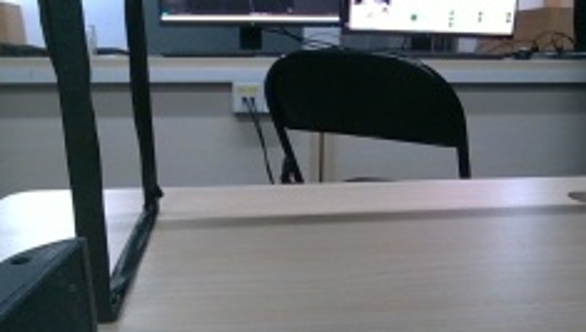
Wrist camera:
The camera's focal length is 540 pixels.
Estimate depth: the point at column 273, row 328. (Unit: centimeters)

30.3

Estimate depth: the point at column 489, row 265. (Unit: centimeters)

39.0

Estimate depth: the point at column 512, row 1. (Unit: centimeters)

189.5

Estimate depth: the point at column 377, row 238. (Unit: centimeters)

44.8

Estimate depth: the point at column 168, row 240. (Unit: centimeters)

45.0

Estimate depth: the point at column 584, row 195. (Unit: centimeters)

57.9

